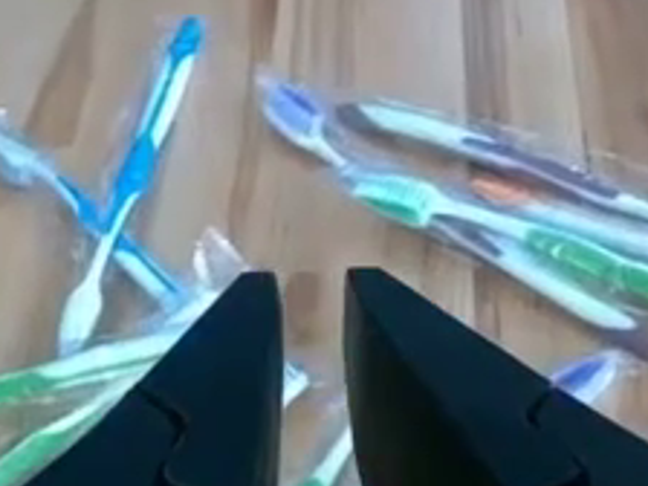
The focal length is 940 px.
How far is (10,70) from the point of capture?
1.540ft

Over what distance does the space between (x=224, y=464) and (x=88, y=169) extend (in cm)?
37.6

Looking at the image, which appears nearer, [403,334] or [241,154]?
[403,334]

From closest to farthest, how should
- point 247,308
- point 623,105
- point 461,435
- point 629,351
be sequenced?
point 461,435, point 247,308, point 629,351, point 623,105

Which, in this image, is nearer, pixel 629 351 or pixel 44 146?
pixel 629 351

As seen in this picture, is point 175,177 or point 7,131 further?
point 7,131

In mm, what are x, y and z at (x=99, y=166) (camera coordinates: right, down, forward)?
(-103, -35, 422)

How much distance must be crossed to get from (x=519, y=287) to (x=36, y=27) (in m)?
0.292

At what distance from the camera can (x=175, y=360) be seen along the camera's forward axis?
0.080 metres

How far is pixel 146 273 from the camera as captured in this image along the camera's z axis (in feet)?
1.239

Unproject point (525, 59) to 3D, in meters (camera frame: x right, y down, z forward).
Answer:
(0.084, -0.078, 0.401)

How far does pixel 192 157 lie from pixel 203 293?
73 mm

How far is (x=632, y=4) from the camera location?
15.86 inches

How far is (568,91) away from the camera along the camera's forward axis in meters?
0.387

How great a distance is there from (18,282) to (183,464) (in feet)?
1.170

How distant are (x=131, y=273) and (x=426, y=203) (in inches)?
4.78

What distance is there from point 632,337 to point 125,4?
297 mm

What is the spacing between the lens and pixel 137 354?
343mm

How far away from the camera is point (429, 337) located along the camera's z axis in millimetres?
87

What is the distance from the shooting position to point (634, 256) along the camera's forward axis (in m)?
0.335

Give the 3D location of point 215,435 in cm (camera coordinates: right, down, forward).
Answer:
(-0.8, 1.3, 6.7)

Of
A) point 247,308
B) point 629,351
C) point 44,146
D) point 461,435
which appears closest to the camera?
point 461,435

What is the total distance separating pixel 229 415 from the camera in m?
0.071
